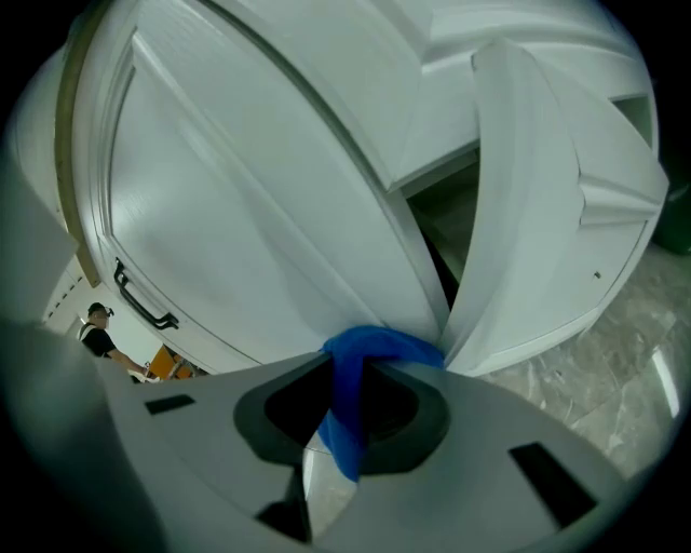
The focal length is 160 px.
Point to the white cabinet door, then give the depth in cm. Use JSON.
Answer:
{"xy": [248, 216], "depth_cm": 7.4}

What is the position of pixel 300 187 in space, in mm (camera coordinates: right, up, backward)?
(-19, 36, -63)

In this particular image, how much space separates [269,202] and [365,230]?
47 mm

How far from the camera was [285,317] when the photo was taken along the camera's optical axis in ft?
0.418

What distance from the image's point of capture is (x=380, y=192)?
0.062m

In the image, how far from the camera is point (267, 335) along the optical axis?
0.154 meters

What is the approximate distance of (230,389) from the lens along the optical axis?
4.5 cm

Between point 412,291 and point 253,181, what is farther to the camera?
point 412,291

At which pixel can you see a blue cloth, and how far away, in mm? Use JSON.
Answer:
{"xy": [371, 348], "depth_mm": 96}

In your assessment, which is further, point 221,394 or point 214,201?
point 214,201

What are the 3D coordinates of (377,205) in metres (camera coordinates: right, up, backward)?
(0.013, 0.028, -0.065)

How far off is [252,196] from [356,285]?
0.072 metres

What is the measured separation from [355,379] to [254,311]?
0.099m

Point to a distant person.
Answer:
(97, 328)

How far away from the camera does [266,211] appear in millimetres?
72

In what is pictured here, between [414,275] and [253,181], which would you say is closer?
[253,181]

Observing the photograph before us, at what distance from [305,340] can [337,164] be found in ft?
0.476

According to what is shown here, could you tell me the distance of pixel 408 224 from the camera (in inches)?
2.76

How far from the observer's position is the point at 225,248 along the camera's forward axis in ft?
0.290

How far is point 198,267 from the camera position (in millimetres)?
101
